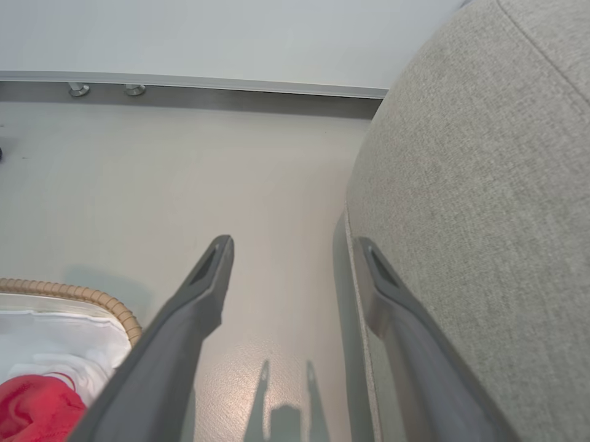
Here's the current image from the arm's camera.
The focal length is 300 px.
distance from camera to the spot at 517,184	130 mm.
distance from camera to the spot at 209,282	85 mm.
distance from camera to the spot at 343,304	399 mm.
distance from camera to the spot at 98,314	252 mm.
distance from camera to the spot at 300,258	430 mm.
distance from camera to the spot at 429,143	181 mm.
